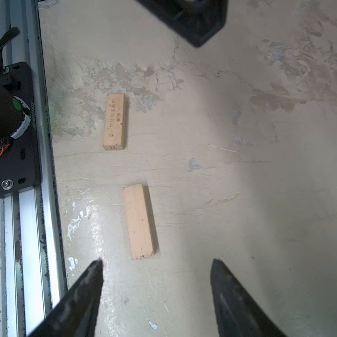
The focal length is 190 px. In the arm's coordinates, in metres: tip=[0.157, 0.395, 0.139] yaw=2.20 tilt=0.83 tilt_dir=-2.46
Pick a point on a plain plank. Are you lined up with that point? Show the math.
Plain plank: pixel (140, 221)
Where the gripper would land, going straight down: (161, 257)
Error right in the image: about -0.023 m
Error up in the image: about 0.034 m
Image right, in the arm's axes = (cos(yaw), sin(yaw)) = (cos(2.20), sin(2.20)) = (-0.589, 0.808)
Image up, in the arm's axes = (-sin(yaw), cos(yaw)) = (-0.808, -0.589)
Move = error right * image right + error up * image up = -0.023 * (-0.589, 0.808) + 0.034 * (-0.808, -0.589) = (-0.014, -0.039) m
Goal = tip + move = (0.157, 0.395) + (-0.014, -0.039) = (0.143, 0.356) m
Length of the move = sqrt((-0.014)^2 + (-0.039)^2) = 0.041 m
Lined up (within 0.02 m)? 0.041 >= 0.02, so no
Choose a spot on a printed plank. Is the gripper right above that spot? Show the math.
Printed plank: pixel (114, 121)
Where the gripper would land, going straight down: (161, 257)
Error right in the image: about -0.061 m
Error up in the image: about 0.154 m
Image right, in the arm's axes = (cos(yaw), sin(yaw)) = (cos(2.20), sin(2.20)) = (-0.589, 0.808)
Image up, in the arm's axes = (-sin(yaw), cos(yaw)) = (-0.808, -0.589)
Move = error right * image right + error up * image up = -0.061 * (-0.589, 0.808) + 0.154 * (-0.808, -0.589) = (-0.089, -0.140) m
Goal = tip + move = (0.157, 0.395) + (-0.089, -0.140) = (0.068, 0.255) m
Length of the move = sqrt((-0.089)^2 + (-0.140)^2) = 0.166 m
Lined up (within 0.02 m)? 0.166 >= 0.02, so no
